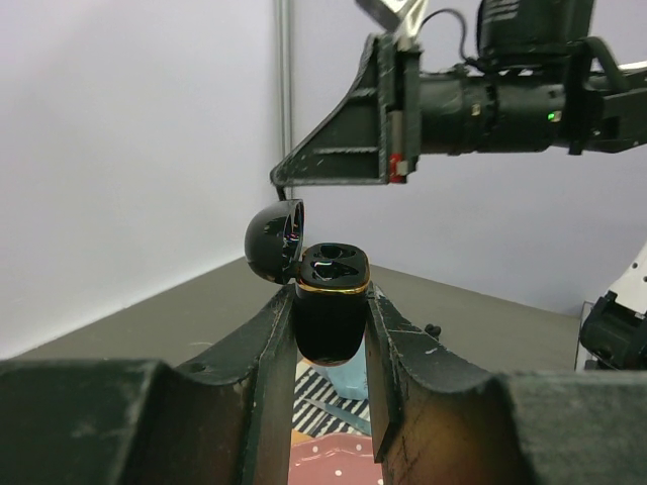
The direct distance between the surface at [296, 184] and the charging case at [330, 315] works out to eighteen centimetres.
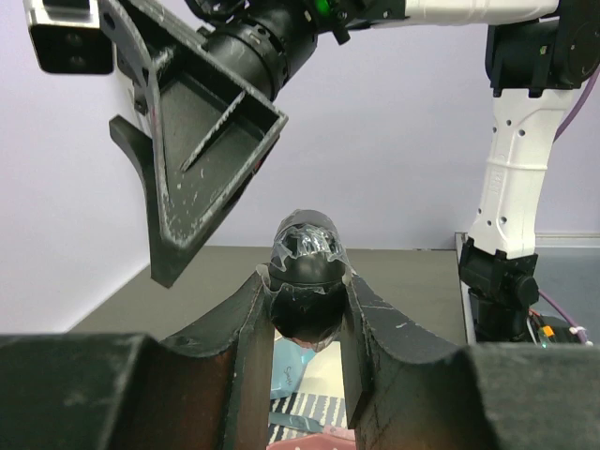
The direct distance between the surface at [558, 187] and the charging case at [306, 250] works out to seventy-nine centimetres.
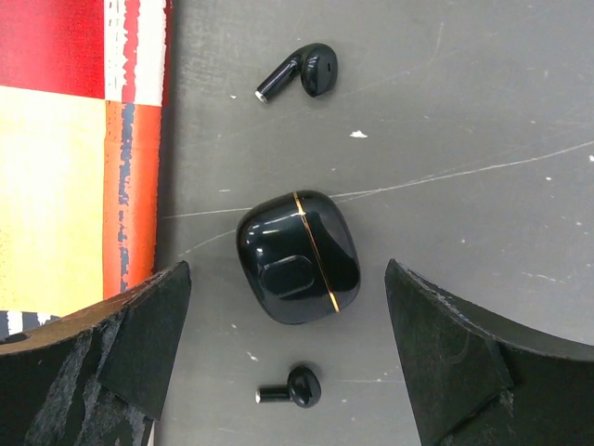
The direct distance between the charging case at [297, 257] and the surface at [479, 383] works out to seven centimetres.
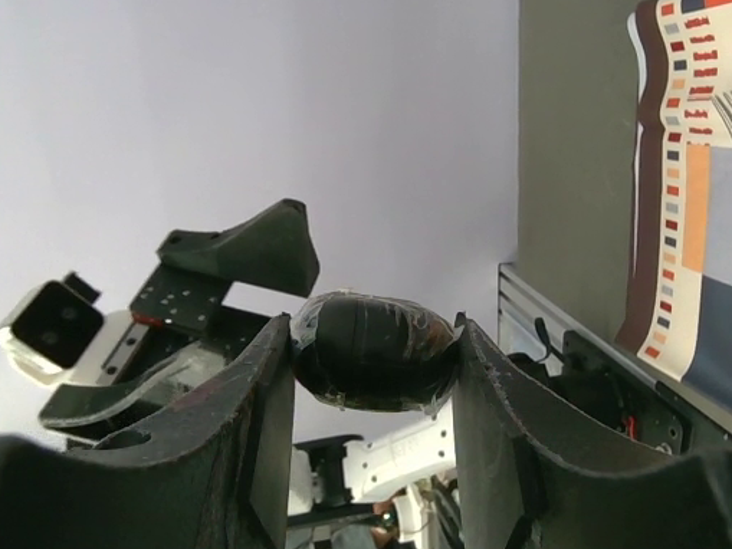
The direct distance between the surface at [213, 134] and the charging case at [374, 354] works out to sixty-four centimetres.
